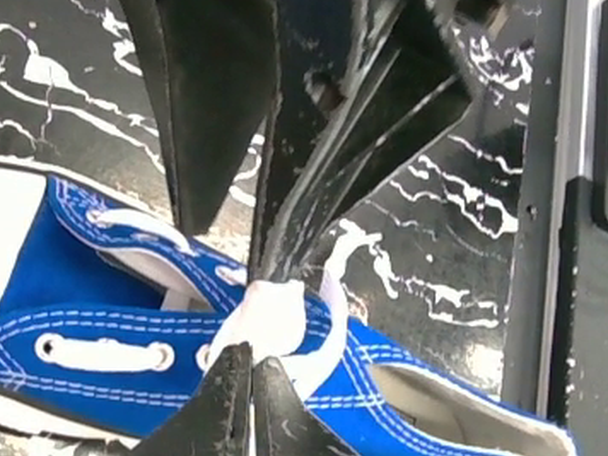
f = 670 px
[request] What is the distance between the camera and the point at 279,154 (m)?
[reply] 0.150 m
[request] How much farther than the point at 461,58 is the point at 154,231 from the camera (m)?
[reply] 0.066 m
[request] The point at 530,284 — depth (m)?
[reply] 0.379 m
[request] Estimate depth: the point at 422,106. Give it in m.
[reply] 0.170 m
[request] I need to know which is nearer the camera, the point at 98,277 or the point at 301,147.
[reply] the point at 301,147
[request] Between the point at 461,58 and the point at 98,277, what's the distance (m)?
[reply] 0.130 m
